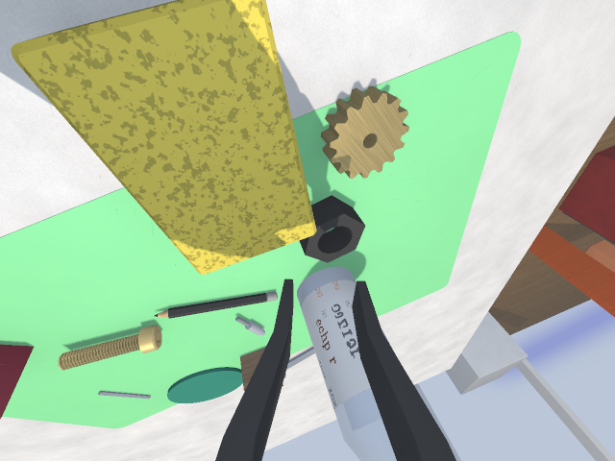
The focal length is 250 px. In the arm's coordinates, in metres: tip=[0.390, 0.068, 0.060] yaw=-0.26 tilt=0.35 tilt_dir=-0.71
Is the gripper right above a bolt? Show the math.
Bolt: pixel (113, 348)
Spot straight below the gripper: (293, 220)
Error right in the image ≈ -0.140 m
Error up in the image ≈ -0.080 m
Image right, in the arm's axes = (cos(yaw), sin(yaw)) = (cos(-0.26), sin(-0.26)) = (0.966, -0.257)
Image up, in the arm's axes = (-sin(yaw), cos(yaw)) = (0.257, 0.966)
Move = error right × image right + error up × image up = -0.140 × (0.966, -0.257) + (-0.080) × (0.257, 0.966) = (-0.156, -0.041) m
New position = tip + move = (0.390, 0.068) + (-0.156, -0.041) = (0.234, 0.027) m
Length of the move = √((-0.156)² + (-0.041)²) = 0.161 m
Lined up (within 0.02 m)? 0.161 ≥ 0.02, so no
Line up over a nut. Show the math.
Nut: pixel (335, 237)
Spot straight below the gripper: (293, 220)
Error right in the image ≈ 0.029 m
Error up in the image ≈ -0.016 m
Image right, in the arm's axes = (cos(yaw), sin(yaw)) = (cos(-0.26), sin(-0.26)) = (0.966, -0.257)
Image up, in the arm's axes = (-sin(yaw), cos(yaw)) = (0.257, 0.966)
Move = error right × image right + error up × image up = 0.029 × (0.966, -0.257) + (-0.016) × (0.257, 0.966) = (0.024, -0.023) m
New position = tip + move = (0.390, 0.068) + (0.024, -0.023) = (0.414, 0.045) m
Length of the move = √(0.024² + (-0.023)²) = 0.033 m
Lined up before the move (within 0.02 m)? 0.033 ≥ 0.02, so no
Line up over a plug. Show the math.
Plug: pixel (251, 326)
Spot straight below the gripper: (293, 220)
Error right in the image ≈ -0.044 m
Error up in the image ≈ -0.112 m
Image right, in the arm's axes = (cos(yaw), sin(yaw)) = (cos(-0.26), sin(-0.26)) = (0.966, -0.257)
Image up, in the arm's axes = (-sin(yaw), cos(yaw)) = (0.257, 0.966)
Move = error right × image right + error up × image up = -0.044 × (0.966, -0.257) + (-0.112) × (0.257, 0.966) = (-0.071, -0.097) m
New position = tip + move = (0.390, 0.068) + (-0.071, -0.097) = (0.319, -0.029) m
Length of the move = √((-0.071)² + (-0.097)²) = 0.120 m
Lined up before the move (within 0.02 m)? 0.120 ≥ 0.02, so no
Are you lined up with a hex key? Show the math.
Hex key: pixel (300, 357)
Spot straight below the gripper: (293, 220)
Error right in the image ≈ 0.005 m
Error up in the image ≈ -0.232 m
Image right, in the arm's axes = (cos(yaw), sin(yaw)) = (cos(-0.26), sin(-0.26)) = (0.966, -0.257)
Image up, in the arm's axes = (-sin(yaw), cos(yaw)) = (0.257, 0.966)
Move = error right × image right + error up × image up = 0.005 × (0.966, -0.257) + (-0.232) × (0.257, 0.966) = (-0.055, -0.225) m
New position = tip + move = (0.390, 0.068) + (-0.055, -0.225) = (0.335, -0.157) m
Length of the move = √((-0.055)² + (-0.225)²) = 0.232 m
Lined up (within 0.02 m)? 0.232 ≥ 0.02, so no
